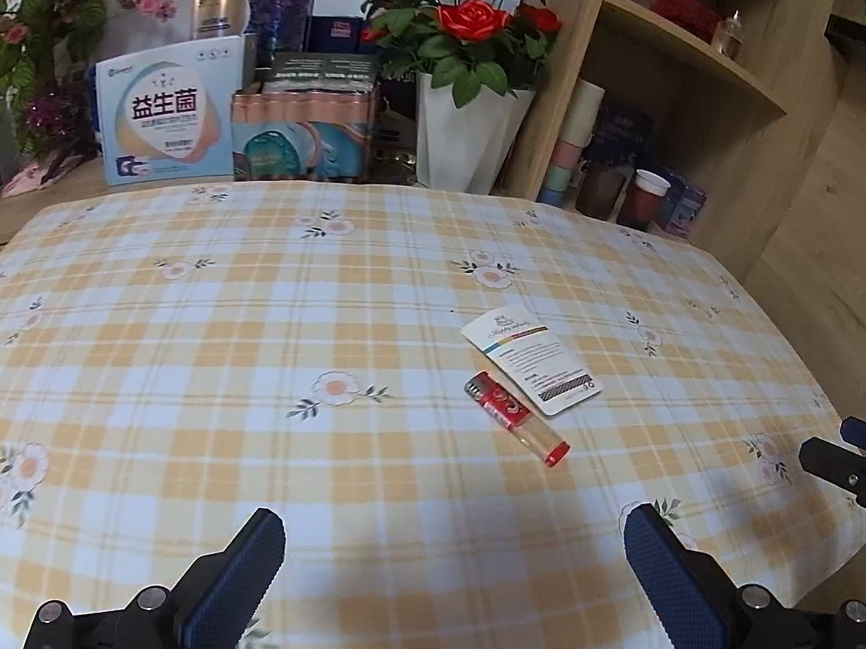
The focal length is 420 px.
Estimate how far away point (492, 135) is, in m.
0.517
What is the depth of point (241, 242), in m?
0.375
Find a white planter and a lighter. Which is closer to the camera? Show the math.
White planter: pixel (463, 144), depth ≈ 52.3 cm
Lighter: pixel (509, 413), depth ≈ 28.5 cm
Comparison: 28.5 < 52.3
Closer: lighter
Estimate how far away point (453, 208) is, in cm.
51.0
